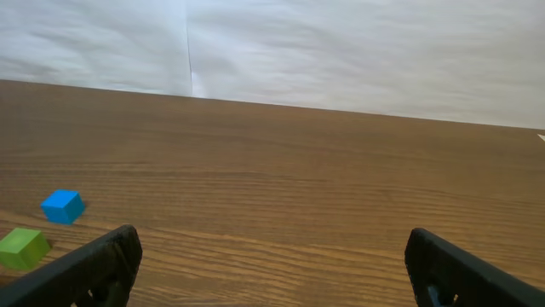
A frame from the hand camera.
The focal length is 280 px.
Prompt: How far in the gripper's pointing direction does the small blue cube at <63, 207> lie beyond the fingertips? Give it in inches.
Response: Around 6.3 inches.

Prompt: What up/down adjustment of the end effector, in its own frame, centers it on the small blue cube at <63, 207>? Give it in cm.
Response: 11.7 centimetres down.

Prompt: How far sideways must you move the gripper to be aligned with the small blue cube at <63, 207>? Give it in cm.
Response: 22.8 centimetres to the left.

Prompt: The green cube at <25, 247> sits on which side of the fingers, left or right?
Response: Left.

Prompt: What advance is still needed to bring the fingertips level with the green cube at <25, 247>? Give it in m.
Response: Around 0.107 metres.

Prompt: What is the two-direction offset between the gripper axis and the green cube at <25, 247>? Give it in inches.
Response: 9.0 inches to the left; 4.8 inches down.

